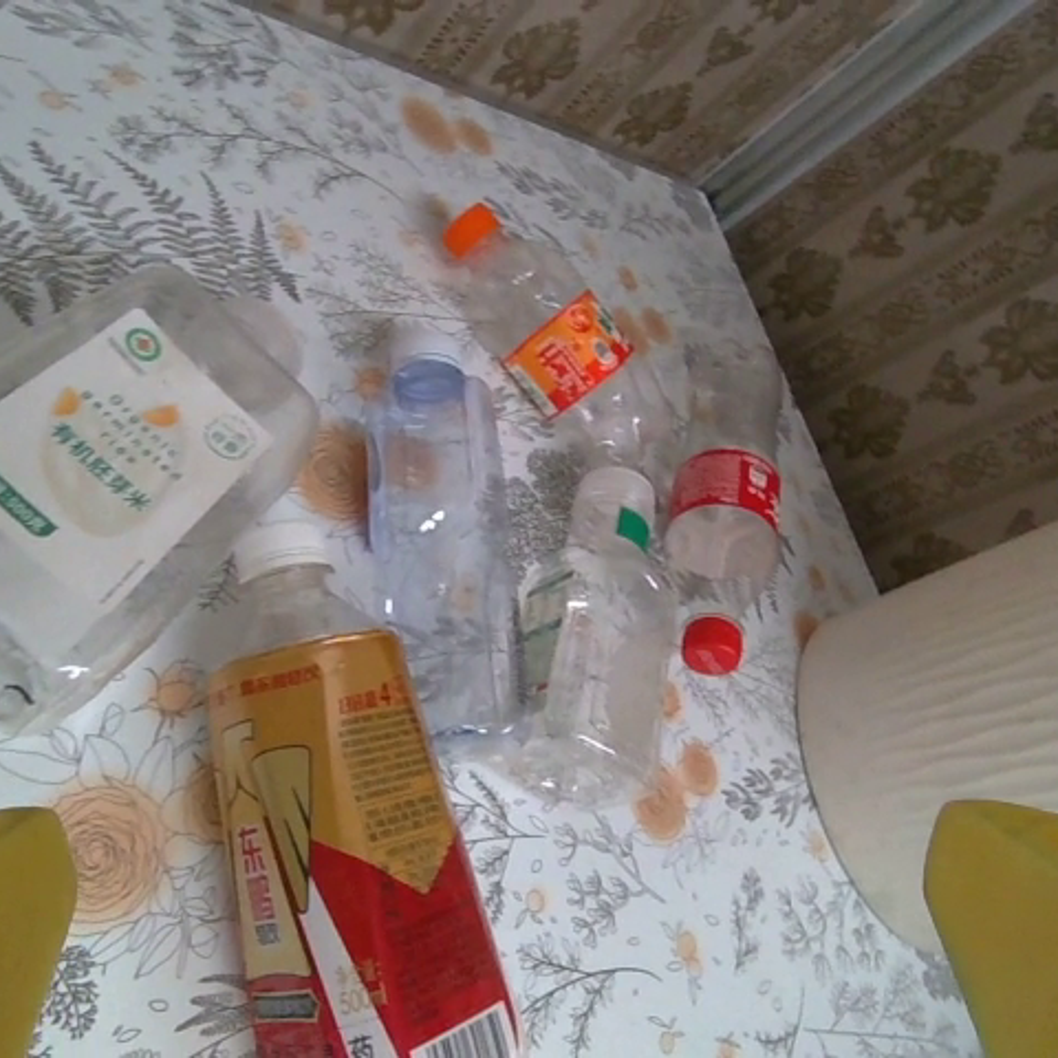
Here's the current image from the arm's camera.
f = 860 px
the bottle near (446, 594) grip opening ... 0.055 m
the white cap near (265, 549) or the bottle near (446, 594) nearer camera ... The white cap
